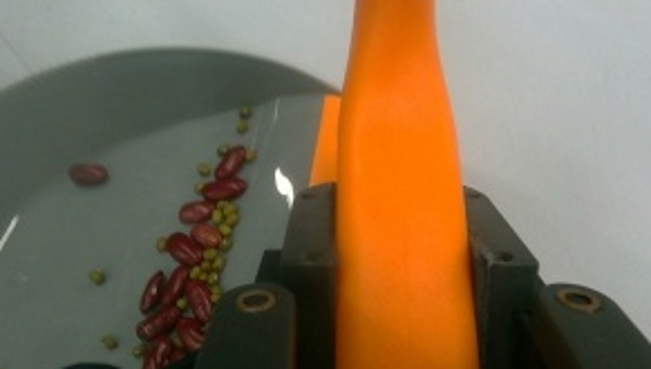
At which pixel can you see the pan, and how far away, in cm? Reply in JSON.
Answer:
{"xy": [7, 206], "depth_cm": 19.9}

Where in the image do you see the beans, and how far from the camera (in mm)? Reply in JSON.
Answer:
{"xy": [191, 258], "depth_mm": 176}

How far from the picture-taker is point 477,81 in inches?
7.70

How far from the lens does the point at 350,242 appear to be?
0.274ft

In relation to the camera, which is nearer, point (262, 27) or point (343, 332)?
point (343, 332)

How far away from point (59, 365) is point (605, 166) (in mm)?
205

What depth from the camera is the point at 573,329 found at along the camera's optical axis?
0.205 feet

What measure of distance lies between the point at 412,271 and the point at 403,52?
46 millimetres

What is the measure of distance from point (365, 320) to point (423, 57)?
0.180ft

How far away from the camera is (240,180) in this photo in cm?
18.9

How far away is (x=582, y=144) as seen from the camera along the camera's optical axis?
0.176 meters

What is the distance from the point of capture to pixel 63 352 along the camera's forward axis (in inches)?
6.74

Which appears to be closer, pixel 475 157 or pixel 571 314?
pixel 571 314

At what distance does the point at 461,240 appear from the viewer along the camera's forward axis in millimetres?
83

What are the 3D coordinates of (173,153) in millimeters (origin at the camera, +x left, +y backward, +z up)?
(62, -203, 13)

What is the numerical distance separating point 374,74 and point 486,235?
3.9cm

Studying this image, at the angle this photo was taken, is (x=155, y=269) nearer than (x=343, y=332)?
No

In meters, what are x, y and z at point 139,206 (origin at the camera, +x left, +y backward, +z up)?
(0.073, -0.193, -0.009)

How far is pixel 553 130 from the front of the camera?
0.180 metres
